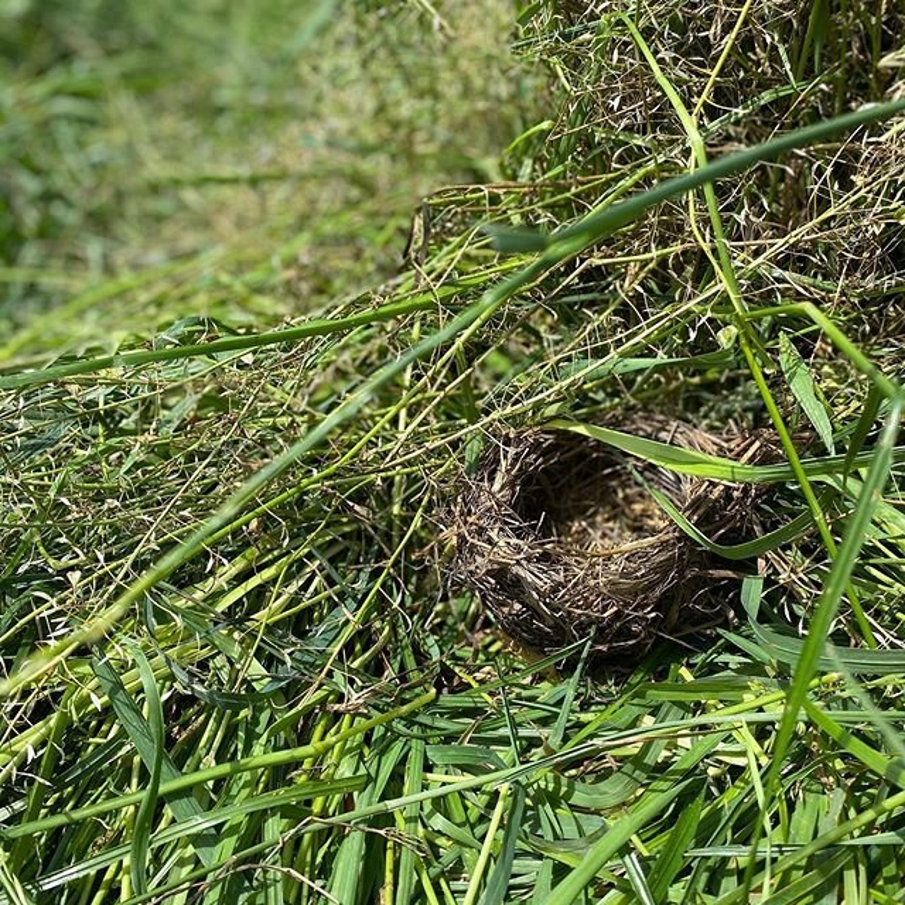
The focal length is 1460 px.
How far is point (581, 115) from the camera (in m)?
0.565
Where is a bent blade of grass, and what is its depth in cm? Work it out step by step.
Location: (826, 612)
Endpoints: (745, 892), (898, 396)
Size in the image = sqrt((898 - 745)**2 + (892 - 396)**2) = 519 px
Real size ~ 15.0 cm
Distance = focal length * real size / size in the image = 1460 * 15.0 / 519 = 42.2 cm
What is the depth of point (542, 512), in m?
0.617
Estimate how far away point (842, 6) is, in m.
0.539
